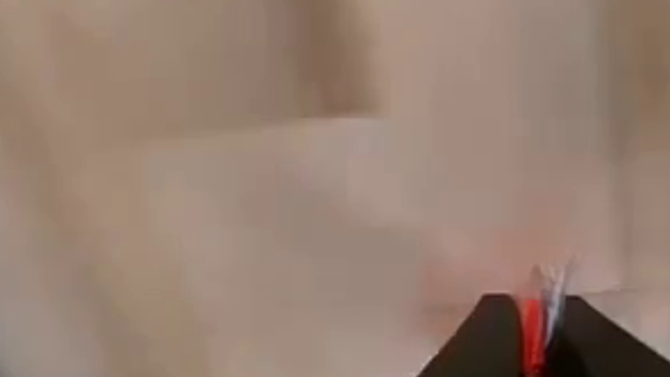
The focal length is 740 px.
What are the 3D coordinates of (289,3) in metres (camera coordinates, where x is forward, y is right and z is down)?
(0.110, -0.006, -0.027)

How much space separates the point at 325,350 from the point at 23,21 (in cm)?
7.4

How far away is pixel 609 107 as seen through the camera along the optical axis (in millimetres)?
105

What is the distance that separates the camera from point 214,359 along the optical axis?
14.7cm

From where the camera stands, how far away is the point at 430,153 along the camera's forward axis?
116mm

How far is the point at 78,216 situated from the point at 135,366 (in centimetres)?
3.3

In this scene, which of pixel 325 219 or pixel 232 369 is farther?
pixel 232 369

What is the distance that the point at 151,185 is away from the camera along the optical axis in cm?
13.1

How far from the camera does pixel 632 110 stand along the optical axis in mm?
104

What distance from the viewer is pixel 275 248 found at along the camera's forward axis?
0.131 metres

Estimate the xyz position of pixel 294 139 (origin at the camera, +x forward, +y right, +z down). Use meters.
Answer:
(0.121, -0.006, -0.008)

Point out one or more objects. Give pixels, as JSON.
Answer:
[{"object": "small red-wrapped candy", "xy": [530, 337]}]

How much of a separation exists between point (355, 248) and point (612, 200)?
0.044 metres

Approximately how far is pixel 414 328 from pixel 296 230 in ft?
0.091

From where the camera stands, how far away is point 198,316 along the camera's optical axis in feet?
0.467

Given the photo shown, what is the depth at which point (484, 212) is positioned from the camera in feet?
0.388

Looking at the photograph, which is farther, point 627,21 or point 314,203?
point 314,203
